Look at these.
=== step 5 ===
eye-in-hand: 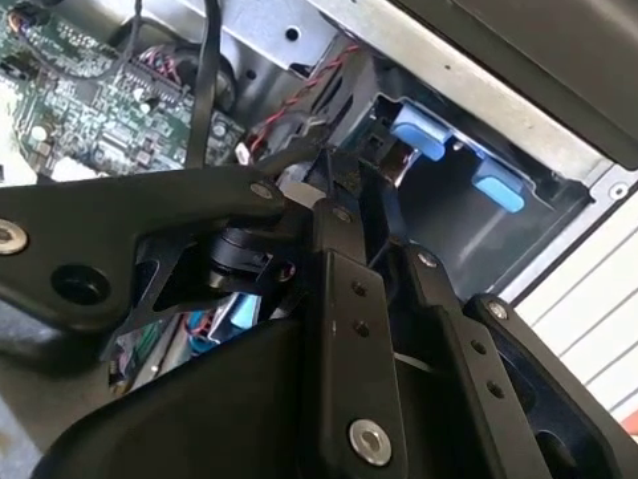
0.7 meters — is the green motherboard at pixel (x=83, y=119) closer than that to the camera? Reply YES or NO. YES.
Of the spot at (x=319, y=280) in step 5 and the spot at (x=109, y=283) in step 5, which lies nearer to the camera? The spot at (x=109, y=283) in step 5.
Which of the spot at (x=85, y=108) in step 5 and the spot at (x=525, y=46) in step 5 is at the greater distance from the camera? The spot at (x=85, y=108) in step 5.
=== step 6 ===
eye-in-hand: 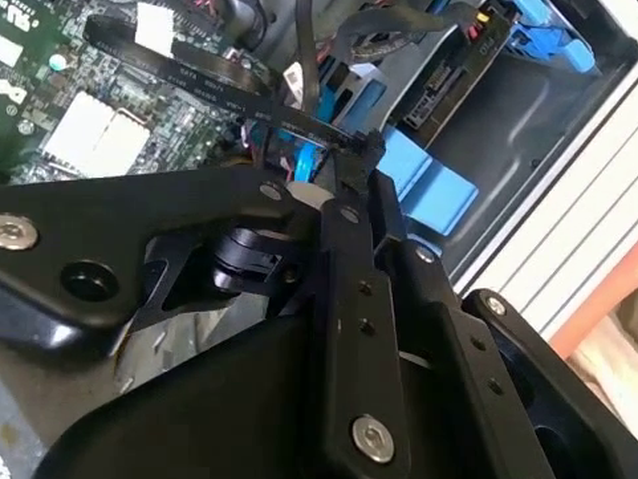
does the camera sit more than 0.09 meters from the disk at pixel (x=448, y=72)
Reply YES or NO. YES.
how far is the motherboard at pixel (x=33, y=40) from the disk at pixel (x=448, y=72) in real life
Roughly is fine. 0.22 meters.
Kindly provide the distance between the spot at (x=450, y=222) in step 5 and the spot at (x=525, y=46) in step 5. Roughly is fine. 0.11 meters.
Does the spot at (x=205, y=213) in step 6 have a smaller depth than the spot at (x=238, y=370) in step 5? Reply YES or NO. NO.
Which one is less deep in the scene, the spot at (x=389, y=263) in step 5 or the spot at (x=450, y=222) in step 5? The spot at (x=389, y=263) in step 5.
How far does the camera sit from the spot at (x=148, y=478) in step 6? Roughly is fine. 0.06 meters.
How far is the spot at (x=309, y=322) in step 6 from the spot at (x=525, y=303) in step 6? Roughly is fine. 0.45 meters.
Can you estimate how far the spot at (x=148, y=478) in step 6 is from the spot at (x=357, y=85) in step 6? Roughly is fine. 0.22 meters.
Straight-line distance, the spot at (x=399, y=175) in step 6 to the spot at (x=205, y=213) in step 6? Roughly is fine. 0.13 meters.
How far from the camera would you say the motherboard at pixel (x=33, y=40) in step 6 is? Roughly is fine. 0.28 meters.
